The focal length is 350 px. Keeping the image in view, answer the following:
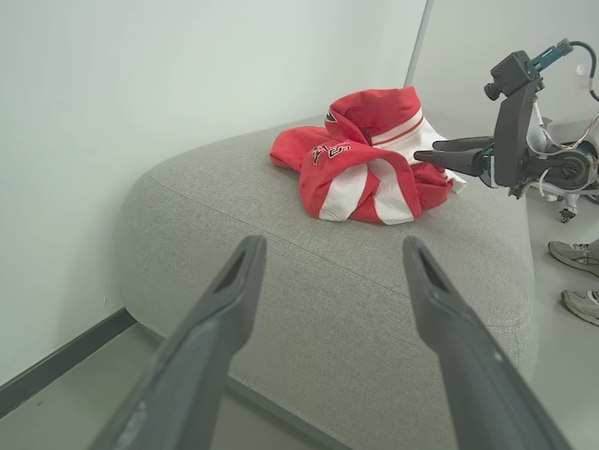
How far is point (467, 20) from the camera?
1.028 metres

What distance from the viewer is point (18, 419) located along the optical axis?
1.605 feet

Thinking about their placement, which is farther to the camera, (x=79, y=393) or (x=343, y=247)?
(x=79, y=393)

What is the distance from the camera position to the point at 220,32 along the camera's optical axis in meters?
0.575

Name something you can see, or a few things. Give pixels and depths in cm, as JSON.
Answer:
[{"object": "clothing", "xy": [364, 170], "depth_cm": 39.1}, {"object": "seat", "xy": [216, 183], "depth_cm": 46.0}]

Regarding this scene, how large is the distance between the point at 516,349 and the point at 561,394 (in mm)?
533

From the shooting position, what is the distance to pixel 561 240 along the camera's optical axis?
1.305 m

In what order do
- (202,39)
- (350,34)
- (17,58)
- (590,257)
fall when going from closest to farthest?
(17,58) < (202,39) < (350,34) < (590,257)

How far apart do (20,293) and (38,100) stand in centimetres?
25.0

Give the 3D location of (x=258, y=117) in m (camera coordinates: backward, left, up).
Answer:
(-0.741, 0.084, 0.226)

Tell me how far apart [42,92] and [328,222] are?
1.150ft

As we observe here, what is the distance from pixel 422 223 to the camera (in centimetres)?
41.8

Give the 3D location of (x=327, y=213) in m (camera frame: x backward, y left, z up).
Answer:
(-0.396, -0.033, 0.013)

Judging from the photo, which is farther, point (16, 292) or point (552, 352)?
point (552, 352)

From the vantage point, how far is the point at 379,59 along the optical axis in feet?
3.613

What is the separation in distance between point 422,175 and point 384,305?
0.164 m

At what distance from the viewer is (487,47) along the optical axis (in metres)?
1.021

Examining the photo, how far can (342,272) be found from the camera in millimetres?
371
